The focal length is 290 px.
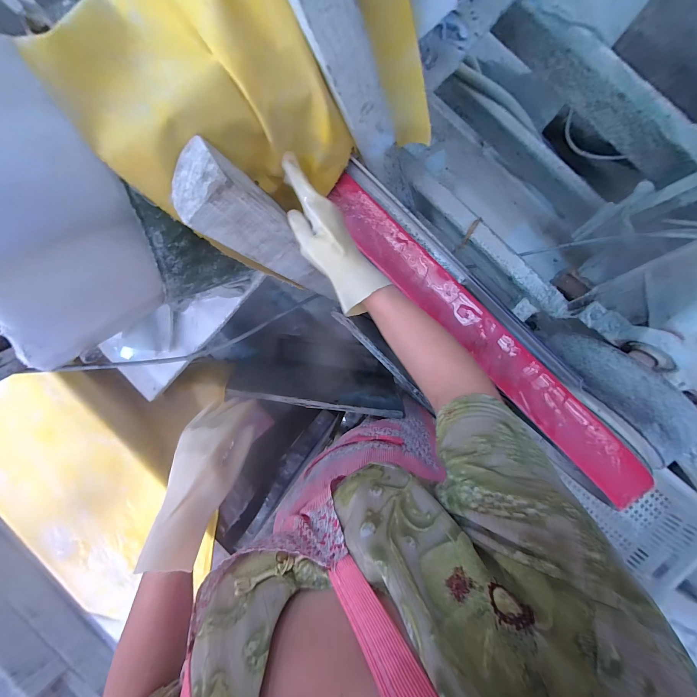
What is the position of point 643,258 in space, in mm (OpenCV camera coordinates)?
(648, -197, 646)

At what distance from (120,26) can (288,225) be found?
0.232m

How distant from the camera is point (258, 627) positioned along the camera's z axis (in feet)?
0.639

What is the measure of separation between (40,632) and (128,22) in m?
1.666

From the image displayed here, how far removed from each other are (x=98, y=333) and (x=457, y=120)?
1.346 meters

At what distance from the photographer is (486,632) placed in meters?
0.150

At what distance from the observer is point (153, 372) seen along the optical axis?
1.891 ft

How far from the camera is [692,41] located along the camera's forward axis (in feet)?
2.201

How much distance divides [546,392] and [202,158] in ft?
1.731

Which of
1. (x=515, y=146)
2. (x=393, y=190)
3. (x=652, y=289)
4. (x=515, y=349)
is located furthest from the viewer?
(x=515, y=146)

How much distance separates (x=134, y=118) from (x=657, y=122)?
3.187ft

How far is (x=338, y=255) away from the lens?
0.341 meters

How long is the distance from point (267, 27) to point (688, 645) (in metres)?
2.392

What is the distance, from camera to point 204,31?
0.269 meters

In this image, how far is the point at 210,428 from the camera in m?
0.359

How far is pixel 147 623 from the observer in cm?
28.9

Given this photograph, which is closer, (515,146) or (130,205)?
(130,205)

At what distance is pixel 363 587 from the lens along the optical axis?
0.628 feet

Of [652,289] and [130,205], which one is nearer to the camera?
[130,205]

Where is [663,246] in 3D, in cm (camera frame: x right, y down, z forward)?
(65.6, -21.2, 61.2)

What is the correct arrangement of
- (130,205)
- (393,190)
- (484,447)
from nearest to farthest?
(484,447)
(130,205)
(393,190)

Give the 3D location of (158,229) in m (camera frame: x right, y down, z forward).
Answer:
(-0.206, -0.129, 0.320)
